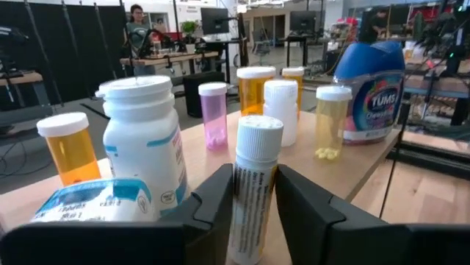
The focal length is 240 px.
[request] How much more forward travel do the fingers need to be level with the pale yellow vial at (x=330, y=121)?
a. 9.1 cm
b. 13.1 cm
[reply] a.
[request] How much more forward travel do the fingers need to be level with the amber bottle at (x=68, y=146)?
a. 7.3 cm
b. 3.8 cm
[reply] b.
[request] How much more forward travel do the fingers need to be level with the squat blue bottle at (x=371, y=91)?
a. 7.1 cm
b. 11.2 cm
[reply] b.
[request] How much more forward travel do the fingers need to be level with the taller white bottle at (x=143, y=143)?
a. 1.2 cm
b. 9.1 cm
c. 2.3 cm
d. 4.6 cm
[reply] c.
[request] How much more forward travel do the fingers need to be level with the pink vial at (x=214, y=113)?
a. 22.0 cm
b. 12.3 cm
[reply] b.
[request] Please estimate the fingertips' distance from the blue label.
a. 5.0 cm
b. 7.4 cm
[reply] b.
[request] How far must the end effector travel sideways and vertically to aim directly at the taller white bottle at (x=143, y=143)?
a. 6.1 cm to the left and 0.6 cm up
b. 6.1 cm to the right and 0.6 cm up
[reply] a.
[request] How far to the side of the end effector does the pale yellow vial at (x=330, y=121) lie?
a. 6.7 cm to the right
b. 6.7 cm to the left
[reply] a.
